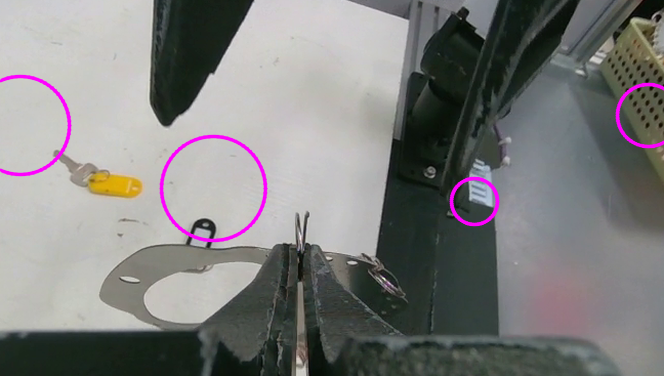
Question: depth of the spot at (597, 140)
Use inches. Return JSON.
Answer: {"result_in": 26.6}

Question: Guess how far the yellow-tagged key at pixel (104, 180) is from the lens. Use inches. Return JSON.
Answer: {"result_in": 16.1}

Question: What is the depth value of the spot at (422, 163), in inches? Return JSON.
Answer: {"result_in": 21.1}

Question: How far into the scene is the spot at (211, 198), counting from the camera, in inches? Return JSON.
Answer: {"result_in": 17.1}

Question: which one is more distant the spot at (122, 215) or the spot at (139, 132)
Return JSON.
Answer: {"result": "spot at (139, 132)"}

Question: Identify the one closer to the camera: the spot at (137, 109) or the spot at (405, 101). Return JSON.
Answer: {"result": "spot at (137, 109)"}

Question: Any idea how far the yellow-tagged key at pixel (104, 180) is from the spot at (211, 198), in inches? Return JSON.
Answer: {"result_in": 4.0}

